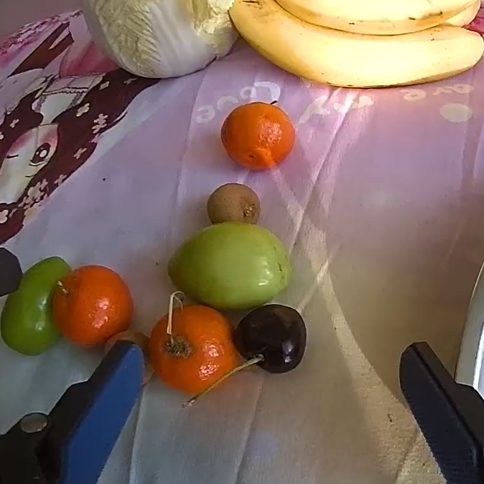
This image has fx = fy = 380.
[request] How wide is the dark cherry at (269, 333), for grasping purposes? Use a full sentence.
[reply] To fit around the dark cherry at (269, 333), the fingers should spread 28 mm.
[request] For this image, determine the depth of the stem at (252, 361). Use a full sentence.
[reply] From where the picture was taken, the stem at (252, 361) is about 142 mm away.
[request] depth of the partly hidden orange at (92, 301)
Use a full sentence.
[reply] Along the camera's viewing axis, the partly hidden orange at (92, 301) is 159 mm out.
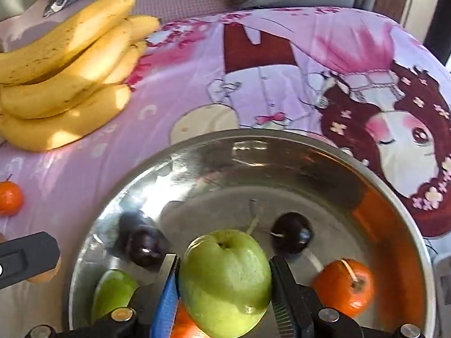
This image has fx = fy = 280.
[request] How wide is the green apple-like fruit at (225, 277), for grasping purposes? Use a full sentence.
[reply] To fit around the green apple-like fruit at (225, 277), the fingers should spread 37 mm.
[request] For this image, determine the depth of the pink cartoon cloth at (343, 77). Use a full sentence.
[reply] From where the picture was taken, the pink cartoon cloth at (343, 77) is about 256 mm away.
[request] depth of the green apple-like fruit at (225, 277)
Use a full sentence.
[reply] Along the camera's viewing axis, the green apple-like fruit at (225, 277) is 98 mm out.
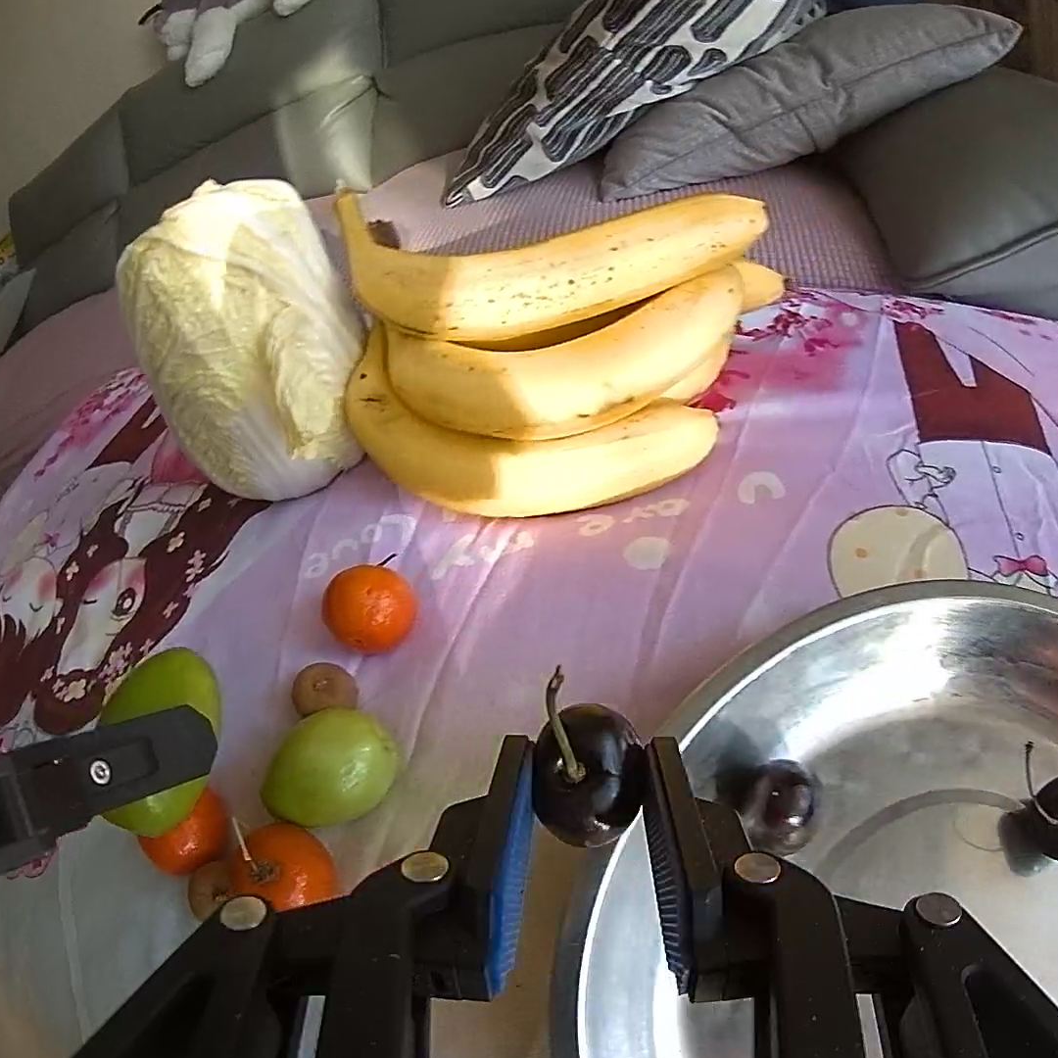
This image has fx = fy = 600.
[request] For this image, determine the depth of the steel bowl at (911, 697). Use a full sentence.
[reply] From where the picture was taken, the steel bowl at (911, 697) is about 183 mm away.
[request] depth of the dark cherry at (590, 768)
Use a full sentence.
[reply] Along the camera's viewing axis, the dark cherry at (590, 768) is 111 mm out.
